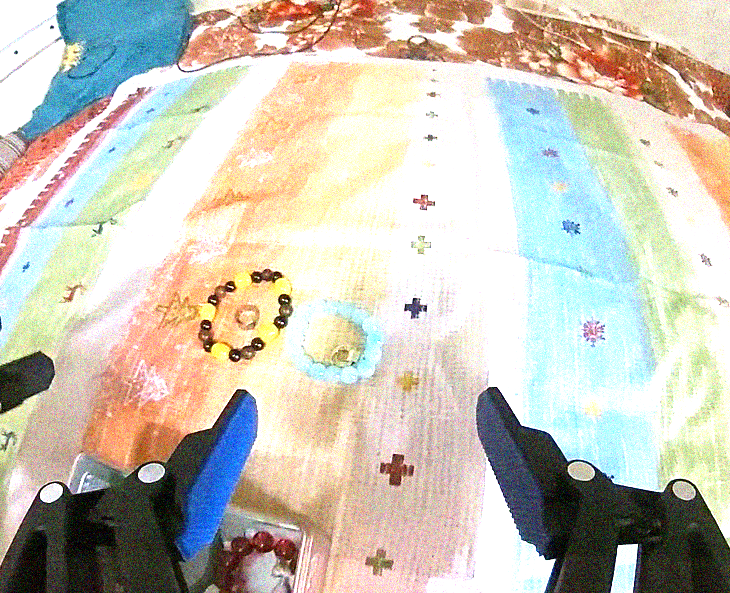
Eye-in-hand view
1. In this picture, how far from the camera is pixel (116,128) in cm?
50.0 centimetres
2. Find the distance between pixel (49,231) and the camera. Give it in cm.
35.9 centimetres
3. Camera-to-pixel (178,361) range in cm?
25.9 centimetres
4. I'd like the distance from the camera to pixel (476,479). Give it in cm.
19.5 centimetres
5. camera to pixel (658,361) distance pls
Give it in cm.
23.2 centimetres
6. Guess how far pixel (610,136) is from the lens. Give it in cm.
41.8 centimetres
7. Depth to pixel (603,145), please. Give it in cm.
40.3 centimetres
